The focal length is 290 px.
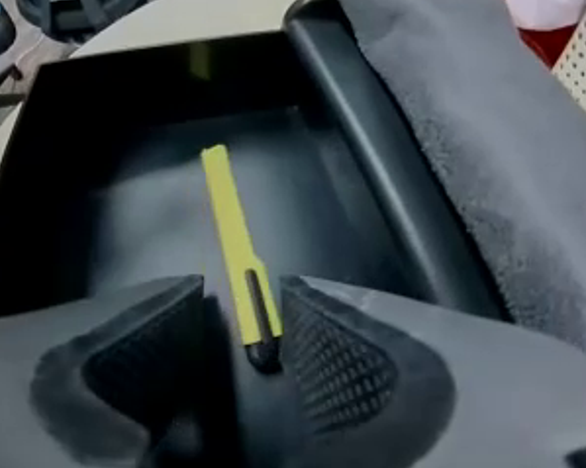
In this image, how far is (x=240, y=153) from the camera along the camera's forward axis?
0.498ft

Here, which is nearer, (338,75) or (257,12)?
(338,75)

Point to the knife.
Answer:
(234, 226)

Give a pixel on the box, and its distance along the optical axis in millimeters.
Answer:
(100, 210), 127 millimeters

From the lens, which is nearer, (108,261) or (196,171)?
(108,261)

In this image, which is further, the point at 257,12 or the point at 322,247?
the point at 257,12

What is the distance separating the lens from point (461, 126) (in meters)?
0.076

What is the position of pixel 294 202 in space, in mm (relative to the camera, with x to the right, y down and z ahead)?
(1, -15, 147)

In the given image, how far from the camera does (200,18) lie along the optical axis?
0.204 meters

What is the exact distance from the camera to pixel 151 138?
0.144 metres

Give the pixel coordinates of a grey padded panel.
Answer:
(494, 167)

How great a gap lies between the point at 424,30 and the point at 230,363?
145 mm

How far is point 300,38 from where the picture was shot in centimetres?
10.5

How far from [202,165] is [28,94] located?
9.0 cm

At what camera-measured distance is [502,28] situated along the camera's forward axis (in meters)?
0.117

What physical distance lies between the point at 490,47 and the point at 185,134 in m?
0.155

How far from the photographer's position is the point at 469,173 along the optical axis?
7.5 cm

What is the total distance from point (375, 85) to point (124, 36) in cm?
21.5

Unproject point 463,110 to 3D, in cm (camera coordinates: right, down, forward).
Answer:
(5.1, -3.2, 7.7)

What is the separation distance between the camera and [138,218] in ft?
0.429
